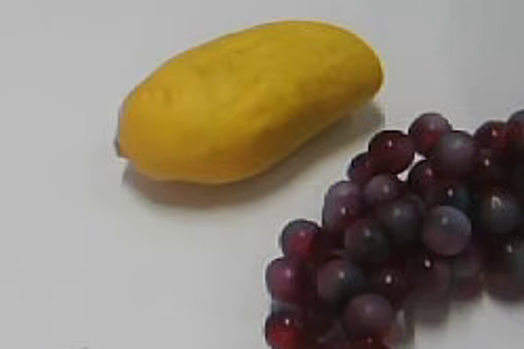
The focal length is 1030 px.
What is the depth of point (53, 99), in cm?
48.9
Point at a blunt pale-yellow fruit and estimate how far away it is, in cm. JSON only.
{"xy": [249, 101], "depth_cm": 41.9}
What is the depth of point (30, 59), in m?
0.509
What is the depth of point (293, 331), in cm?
37.2
